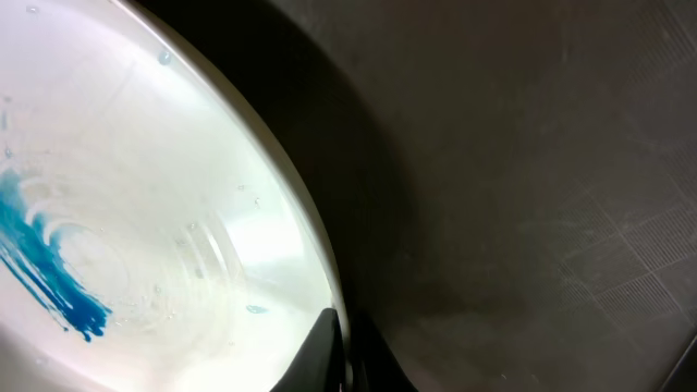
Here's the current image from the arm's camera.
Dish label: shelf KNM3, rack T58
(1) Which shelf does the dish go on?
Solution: The dish goes on shelf KNM3.
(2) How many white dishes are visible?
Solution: Just one
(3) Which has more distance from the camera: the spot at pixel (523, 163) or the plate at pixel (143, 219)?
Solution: the plate
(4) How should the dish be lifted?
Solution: Grip it firmly by the rim and keep it level, since its surface looks wet.
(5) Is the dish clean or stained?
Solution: Stained with blue
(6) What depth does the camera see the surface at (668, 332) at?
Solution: 83 mm
